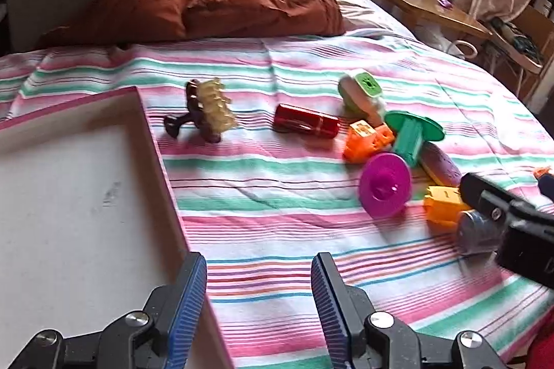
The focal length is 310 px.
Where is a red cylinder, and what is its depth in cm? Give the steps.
Location: (306, 122)
Opposite edges: (274, 117), (339, 127)
Apparent span = √((339 − 274)² + (127 − 117)²) = 66 px
True span ≈ 7.1 cm
Depth = focal length × true span / apparent span = 310 × 7.1 / 66 = 33.3 cm
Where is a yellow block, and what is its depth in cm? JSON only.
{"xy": [443, 203], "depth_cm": 25.7}
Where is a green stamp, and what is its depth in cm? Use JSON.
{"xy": [413, 137], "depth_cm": 30.1}
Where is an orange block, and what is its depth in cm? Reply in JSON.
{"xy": [367, 139], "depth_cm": 29.3}
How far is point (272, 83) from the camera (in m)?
0.393
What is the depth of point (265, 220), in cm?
25.0
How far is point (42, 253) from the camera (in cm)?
19.4
